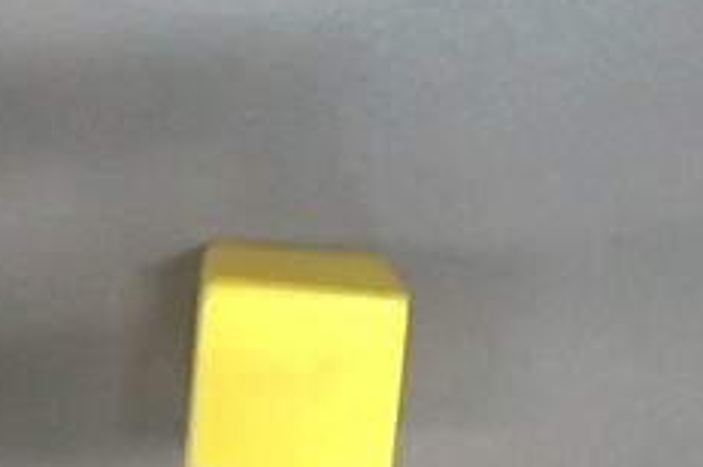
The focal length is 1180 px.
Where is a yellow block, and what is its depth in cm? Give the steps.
Position in the image: (298, 371)
Endpoints: (192, 362), (404, 380)
Apparent span = √((404 - 192)² + (380 - 362)²) = 213 px
Physical span ≈ 5.0 cm
Distance = focal length · physical span / apparent span = 1180 · 5.0 / 213 = 27.7 cm
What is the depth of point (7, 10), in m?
0.322
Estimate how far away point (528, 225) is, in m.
0.323
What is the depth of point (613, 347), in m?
0.326
